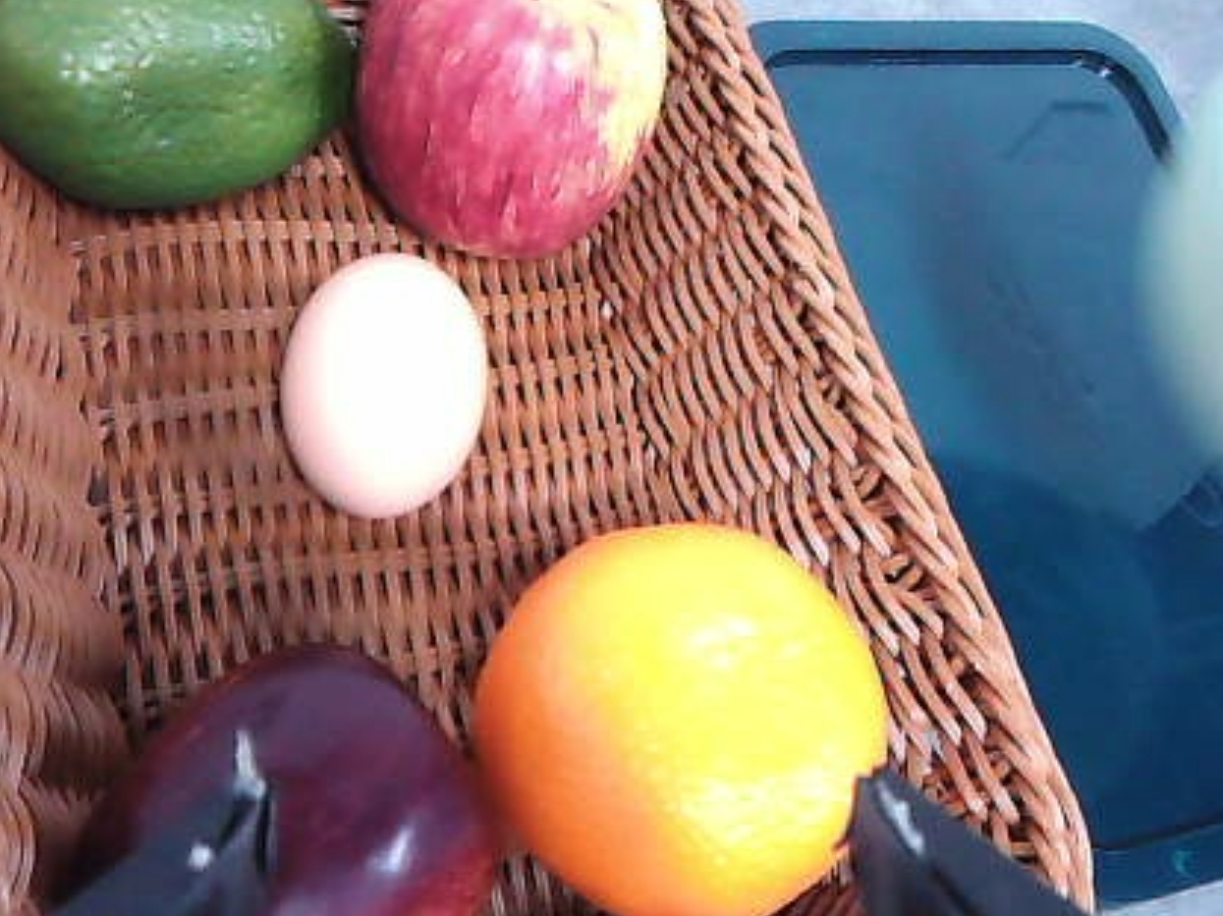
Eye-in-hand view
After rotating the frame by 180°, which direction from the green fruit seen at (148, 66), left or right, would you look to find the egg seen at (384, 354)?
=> left
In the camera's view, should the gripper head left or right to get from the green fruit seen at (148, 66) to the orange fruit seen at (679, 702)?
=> right
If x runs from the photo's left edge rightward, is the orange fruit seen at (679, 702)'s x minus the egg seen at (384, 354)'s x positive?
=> yes
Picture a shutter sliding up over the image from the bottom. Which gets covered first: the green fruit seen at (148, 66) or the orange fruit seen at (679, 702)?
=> the orange fruit
